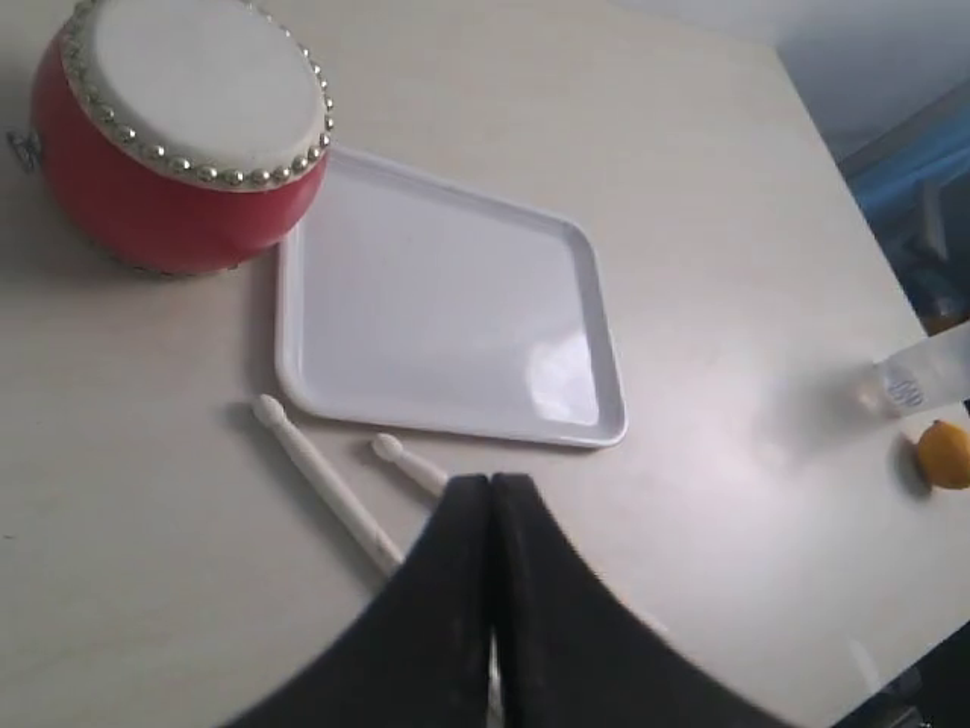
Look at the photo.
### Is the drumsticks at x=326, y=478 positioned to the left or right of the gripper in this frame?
Left

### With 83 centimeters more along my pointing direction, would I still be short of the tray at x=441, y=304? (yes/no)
No

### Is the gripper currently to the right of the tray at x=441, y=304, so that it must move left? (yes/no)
Yes

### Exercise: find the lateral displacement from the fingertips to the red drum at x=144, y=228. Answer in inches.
Left: 6.3 inches

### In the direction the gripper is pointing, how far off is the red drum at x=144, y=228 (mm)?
247 millimeters

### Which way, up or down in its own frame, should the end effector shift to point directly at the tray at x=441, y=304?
Down

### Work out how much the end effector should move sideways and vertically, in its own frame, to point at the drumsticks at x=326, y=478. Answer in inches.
Left: 3.4 inches; down: 5.7 inches

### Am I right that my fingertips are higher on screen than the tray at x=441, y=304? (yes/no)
No

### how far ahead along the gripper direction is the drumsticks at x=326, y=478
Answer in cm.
25.0 centimeters

